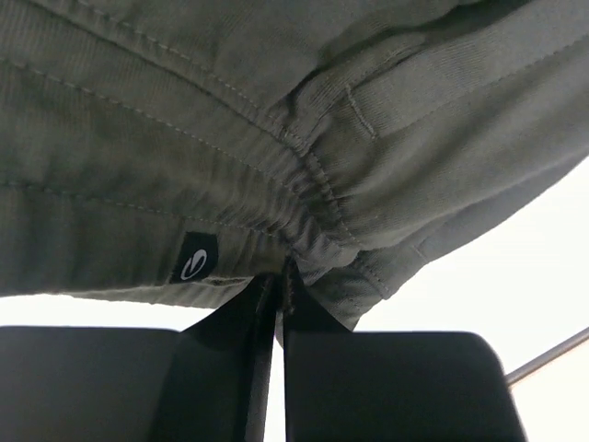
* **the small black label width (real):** 0.5 inches
